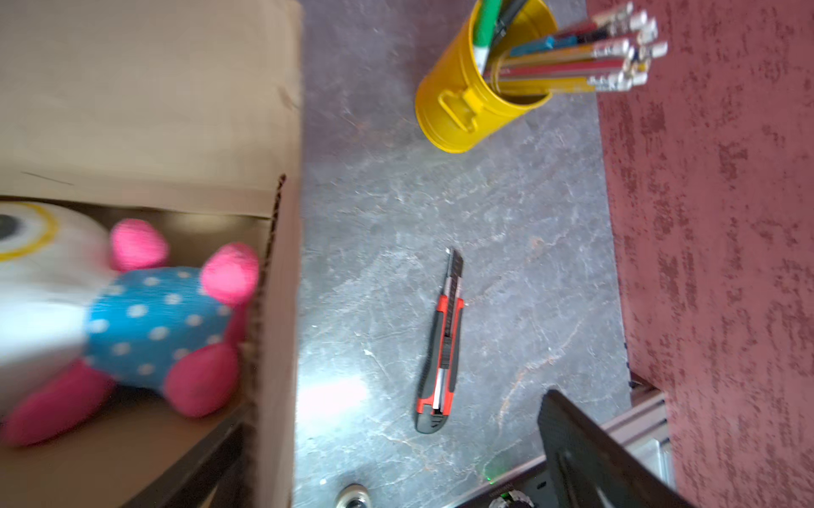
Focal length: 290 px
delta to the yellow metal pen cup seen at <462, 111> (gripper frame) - 2.2 inches to the right; 2.9 inches up; 8.5 inches forward.
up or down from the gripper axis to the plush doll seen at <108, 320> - Down.
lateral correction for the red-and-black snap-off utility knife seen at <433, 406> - 1.5 inches to the right.
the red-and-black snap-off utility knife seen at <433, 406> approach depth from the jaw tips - 5.7 inches.
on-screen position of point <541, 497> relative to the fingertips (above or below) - Below.
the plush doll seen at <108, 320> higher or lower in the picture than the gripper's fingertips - Higher.
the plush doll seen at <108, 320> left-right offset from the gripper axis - 6.9 inches to the left.
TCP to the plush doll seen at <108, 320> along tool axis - 3.0 inches.
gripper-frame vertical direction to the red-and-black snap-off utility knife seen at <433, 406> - Down.
